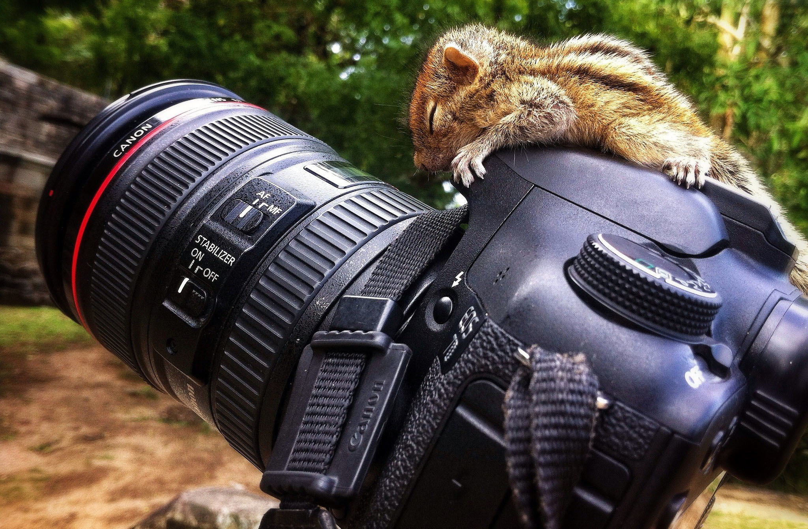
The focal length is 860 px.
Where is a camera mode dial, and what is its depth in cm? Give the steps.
Location: (645, 286)
Edge pixels: (578, 254), (711, 320)
Apparent span = √((711 − 578)² + (320 − 254)²) = 148 px
True span ≈ 3.0 cm
Depth = focal length × true span / apparent span = 860 × 3.0 / 148 = 17.4 cm
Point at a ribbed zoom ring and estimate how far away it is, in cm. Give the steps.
Location: (290, 304)
Edge pixels: (217, 425), (370, 191)
Apparent span = √((370 − 217)² + (425 − 191)²) = 280 px
True span ≈ 7.7 cm
Depth = focal length × true span / apparent span = 860 × 7.7 / 280 = 23.6 cm
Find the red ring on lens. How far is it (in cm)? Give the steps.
Location: (104, 186)
Edge pixels: (73, 304), (217, 101)
Apparent span = √((217 − 73)² + (304 − 101)²) = 249 px
True span ≈ 7.9 cm
Depth = focal length × true span / apparent span = 860 × 7.9 / 249 = 27.3 cm
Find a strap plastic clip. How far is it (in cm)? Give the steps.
Location: (361, 412)
Edge pixels: (306, 496), (382, 299)
Apparent span = √((382 − 306)² + (496 − 299)²) = 211 px
True span ≈ 4.9 cm
Depth = focal length × true span / apparent span = 860 × 4.9 / 211 = 20.0 cm
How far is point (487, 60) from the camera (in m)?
0.287
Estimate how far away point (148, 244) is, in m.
0.255
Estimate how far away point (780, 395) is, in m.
0.181
